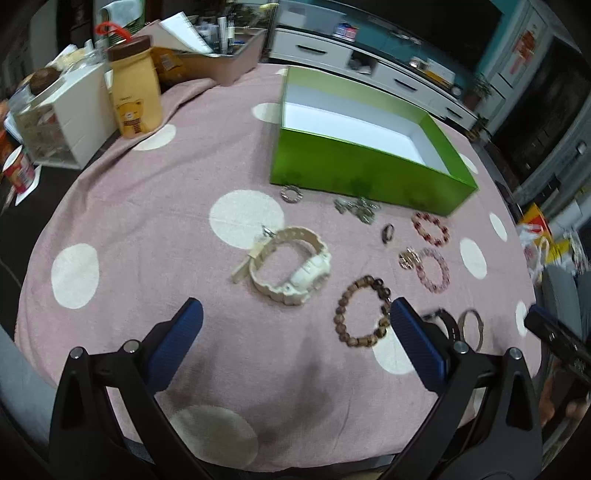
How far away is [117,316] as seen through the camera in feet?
0.45

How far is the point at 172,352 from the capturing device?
73 millimetres

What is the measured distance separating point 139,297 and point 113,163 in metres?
0.18

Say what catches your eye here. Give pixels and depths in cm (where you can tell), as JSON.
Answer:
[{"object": "white organizer", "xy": [63, 118]}, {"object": "brown bead bracelet", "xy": [362, 314]}, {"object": "pink dotted tablecloth", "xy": [148, 207], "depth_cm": 19.4}, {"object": "empty green box", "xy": [366, 174], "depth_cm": 22.8}, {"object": "cream watch", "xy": [292, 266]}, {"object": "yellow bear bottle", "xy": [135, 100], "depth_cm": 19.5}]

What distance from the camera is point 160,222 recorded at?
19.0 cm

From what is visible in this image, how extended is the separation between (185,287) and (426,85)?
2191mm

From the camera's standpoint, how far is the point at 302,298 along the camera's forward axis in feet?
0.55

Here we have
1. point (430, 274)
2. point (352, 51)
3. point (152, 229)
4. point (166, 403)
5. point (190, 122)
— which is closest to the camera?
point (166, 403)

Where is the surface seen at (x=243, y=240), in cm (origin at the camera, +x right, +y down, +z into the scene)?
(-4.7, 0.5, 20.2)

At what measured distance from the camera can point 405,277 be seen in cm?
22.2

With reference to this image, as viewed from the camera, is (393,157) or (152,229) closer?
(152,229)

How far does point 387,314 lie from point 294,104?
349mm

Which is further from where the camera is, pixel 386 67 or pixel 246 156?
pixel 386 67

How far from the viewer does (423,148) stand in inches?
13.96

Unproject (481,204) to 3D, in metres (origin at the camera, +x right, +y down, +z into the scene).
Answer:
(0.400, -0.065, 0.362)

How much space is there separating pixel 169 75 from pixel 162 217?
0.29 meters

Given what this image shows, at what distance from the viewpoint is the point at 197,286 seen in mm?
171

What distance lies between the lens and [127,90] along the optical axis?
0.18m
